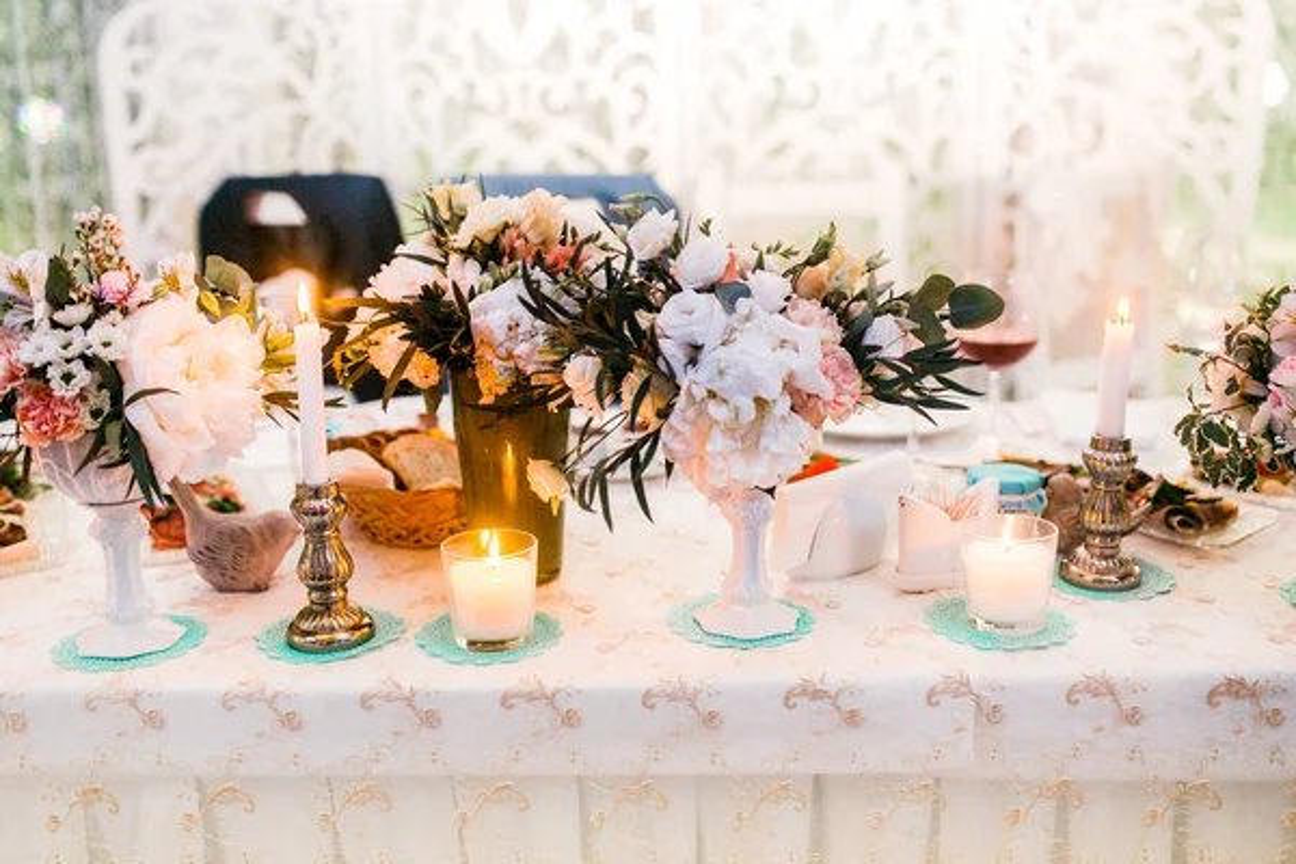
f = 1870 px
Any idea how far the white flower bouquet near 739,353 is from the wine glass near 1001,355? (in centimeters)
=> 71.0 centimeters
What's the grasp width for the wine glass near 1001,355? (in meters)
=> 0.074 meters
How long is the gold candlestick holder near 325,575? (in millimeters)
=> 145 millimeters
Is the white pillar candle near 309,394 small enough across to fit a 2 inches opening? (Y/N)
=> Y
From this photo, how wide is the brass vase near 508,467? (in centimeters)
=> 10.2 centimeters
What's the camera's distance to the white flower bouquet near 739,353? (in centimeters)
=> 148.7 centimeters
